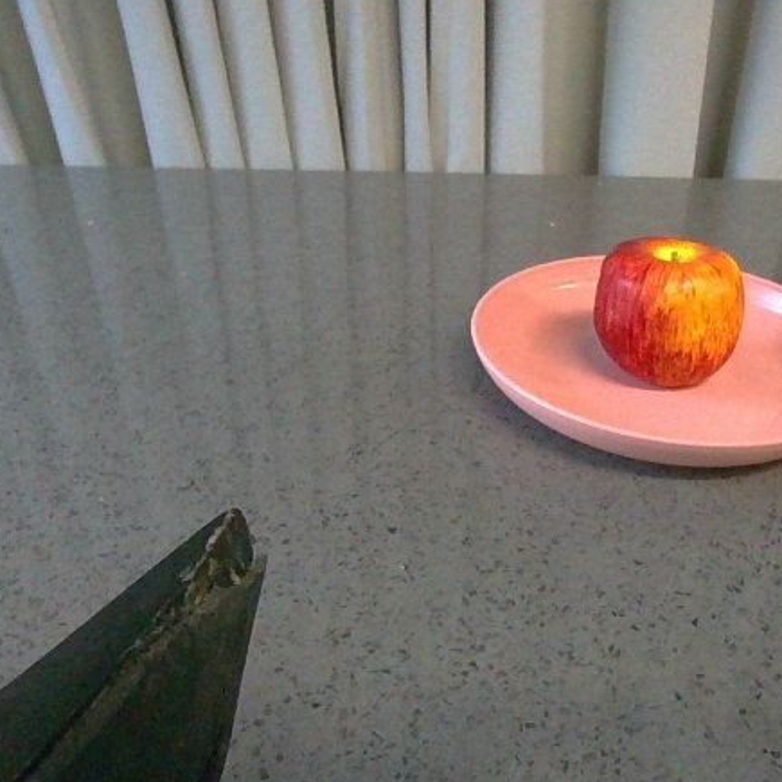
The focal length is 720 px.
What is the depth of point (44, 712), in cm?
6.4
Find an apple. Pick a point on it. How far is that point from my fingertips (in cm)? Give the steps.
Where the fingertips would meet: pixel (539, 519), depth ≈ 10.2 cm
Apple: pixel (669, 308), depth ≈ 31.6 cm
Forward = object depth - fingertip depth = 31.6 - 10.2 = 21.4 cm
Right of the fingertips ≈ 7.6 cm
Down from the fingertips ≈ -4.8 cm
Total distance = √(forward² + right² + down²) = √(21.4² + 7.6² + (-4.8)²) = 23.2 cm
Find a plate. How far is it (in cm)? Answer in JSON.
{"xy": [549, 378], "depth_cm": 35.5}
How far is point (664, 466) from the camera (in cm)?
30.4
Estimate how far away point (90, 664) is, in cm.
6.9
